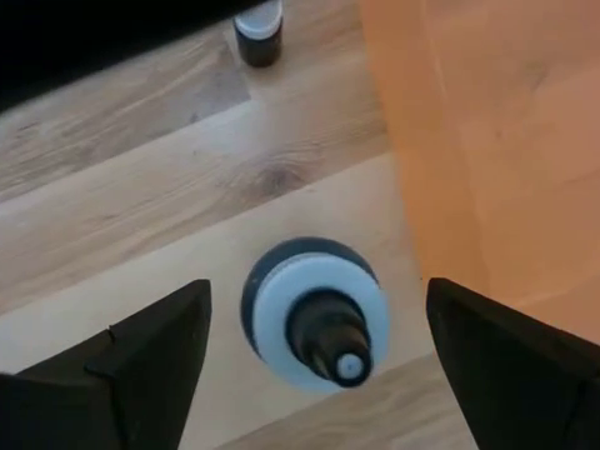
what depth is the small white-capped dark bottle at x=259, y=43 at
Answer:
151 mm.
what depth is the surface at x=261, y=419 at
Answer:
174 mm.
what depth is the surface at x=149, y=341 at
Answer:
70 mm.
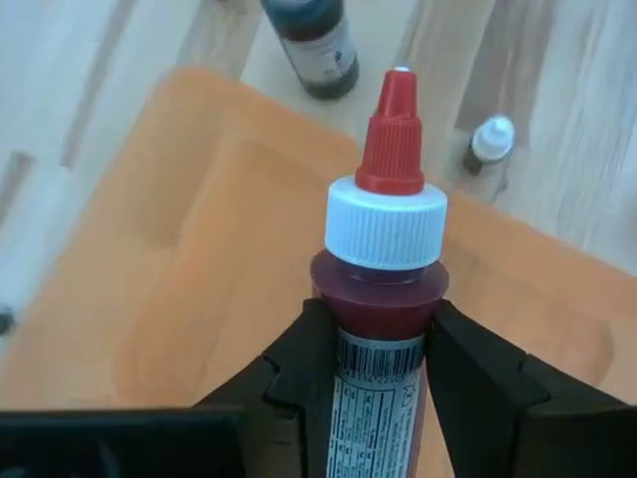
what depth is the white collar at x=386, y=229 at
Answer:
88 mm.
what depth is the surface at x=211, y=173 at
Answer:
261 mm.
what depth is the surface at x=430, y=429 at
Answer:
215 mm.
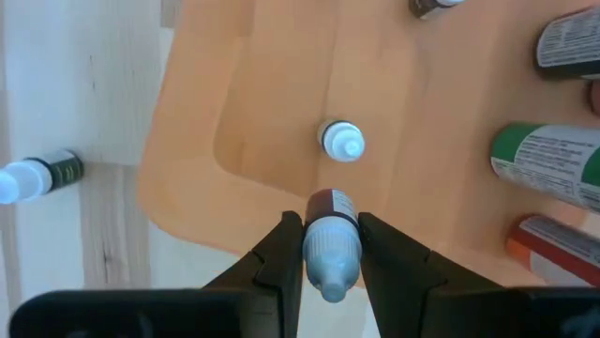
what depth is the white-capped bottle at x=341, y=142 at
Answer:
130 mm.
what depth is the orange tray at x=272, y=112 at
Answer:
164 mm.
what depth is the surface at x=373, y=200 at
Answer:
175 mm.
